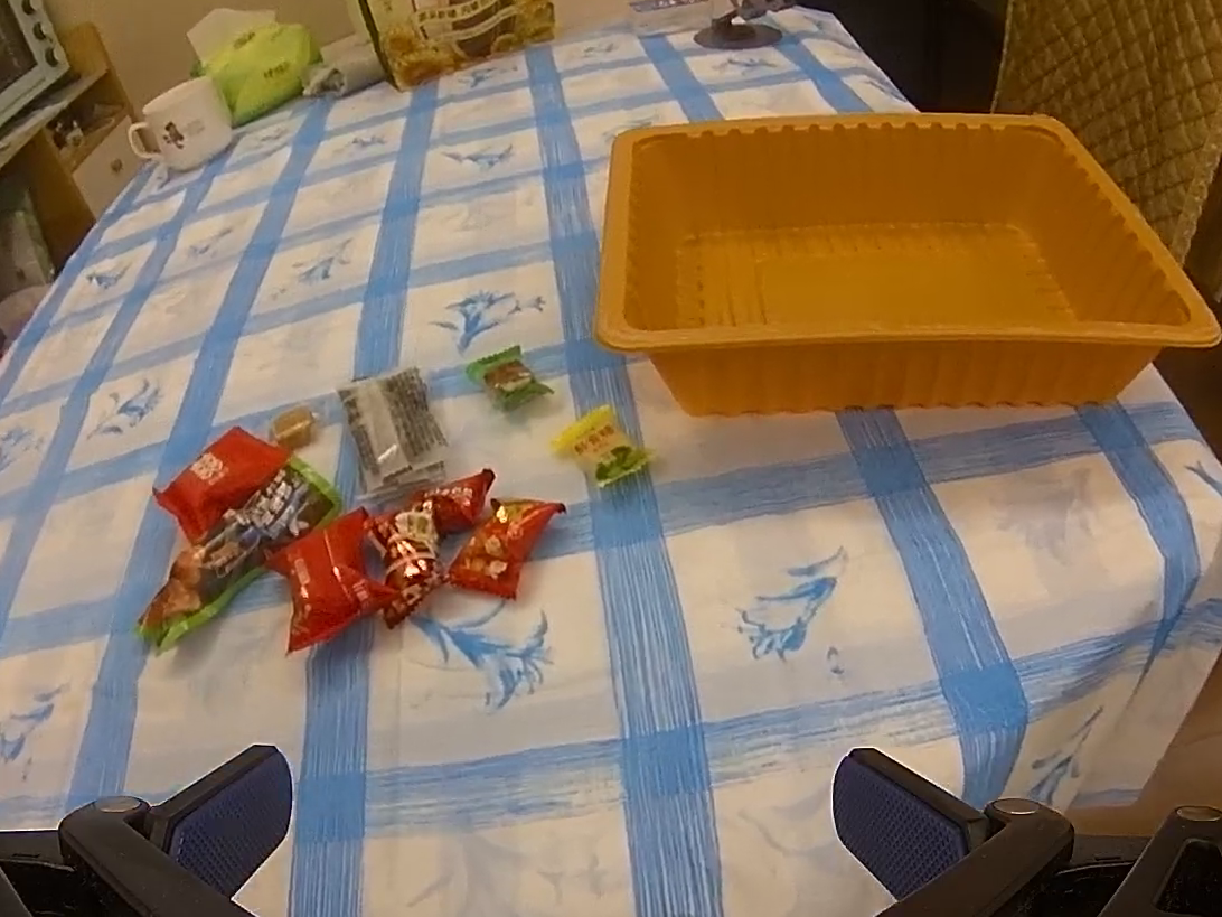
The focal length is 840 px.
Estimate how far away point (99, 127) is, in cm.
131.9
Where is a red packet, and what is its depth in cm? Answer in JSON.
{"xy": [325, 564], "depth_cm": 32.9}
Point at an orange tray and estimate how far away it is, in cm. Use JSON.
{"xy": [828, 262], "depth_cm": 43.8}
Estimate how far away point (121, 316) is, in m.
0.589
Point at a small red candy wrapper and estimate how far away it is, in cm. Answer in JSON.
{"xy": [492, 554], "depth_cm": 33.6}
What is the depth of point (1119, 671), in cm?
28.5
